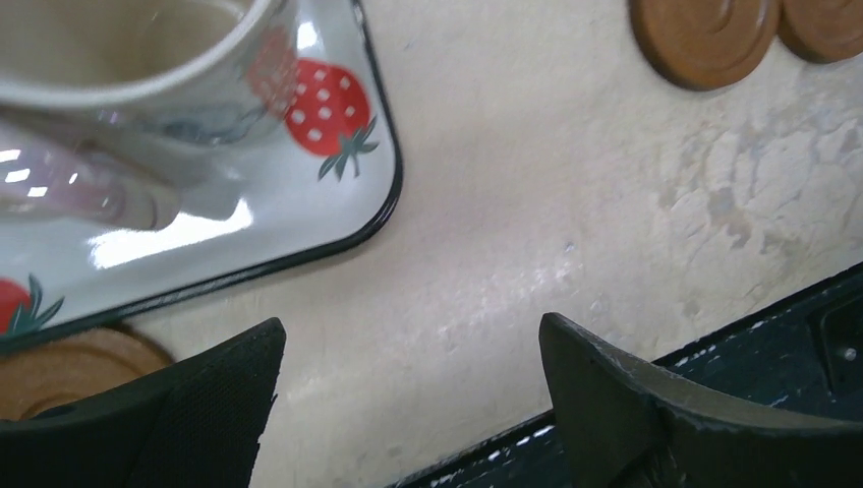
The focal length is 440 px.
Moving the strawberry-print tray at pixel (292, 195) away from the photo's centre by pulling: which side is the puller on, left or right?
left

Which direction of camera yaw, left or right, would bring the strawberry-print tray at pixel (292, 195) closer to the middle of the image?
left

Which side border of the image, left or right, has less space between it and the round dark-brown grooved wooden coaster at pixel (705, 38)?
right

